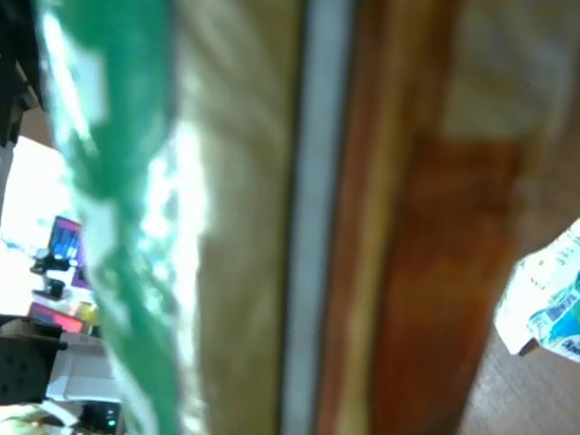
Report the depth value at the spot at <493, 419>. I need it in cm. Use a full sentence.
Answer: Relative to the camera, the spot at <493, 419> sits at a depth of 42.3 cm.
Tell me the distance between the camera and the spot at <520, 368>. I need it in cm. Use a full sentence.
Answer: The spot at <520, 368> appears at a camera distance of 41.8 cm.
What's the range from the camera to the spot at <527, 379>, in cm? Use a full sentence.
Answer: The distance from the camera to the spot at <527, 379> is 40.9 cm.
